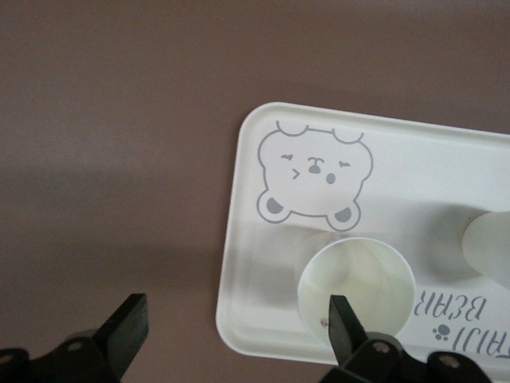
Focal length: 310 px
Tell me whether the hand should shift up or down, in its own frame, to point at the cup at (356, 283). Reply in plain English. For pointing at the cup at (356, 283), the required vertical shift in the tool frame is down.
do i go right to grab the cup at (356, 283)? yes
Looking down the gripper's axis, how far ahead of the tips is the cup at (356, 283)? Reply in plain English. For the fingertips to be even with the cup at (356, 283), the arm must advance 4.0 inches.
